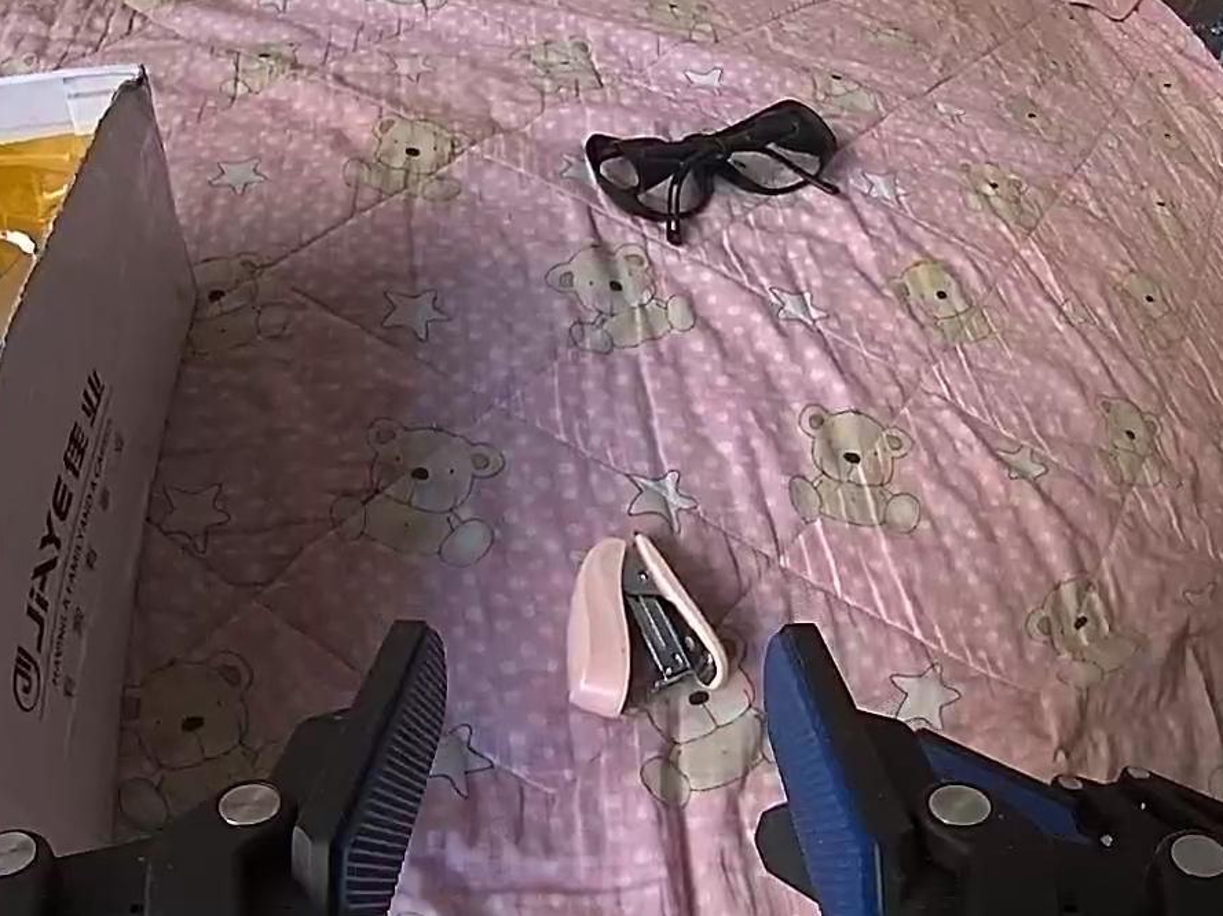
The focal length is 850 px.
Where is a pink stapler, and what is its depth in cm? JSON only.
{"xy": [637, 636], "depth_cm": 27.8}
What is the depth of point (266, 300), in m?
0.347
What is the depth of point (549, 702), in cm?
27.5
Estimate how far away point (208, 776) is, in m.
0.239
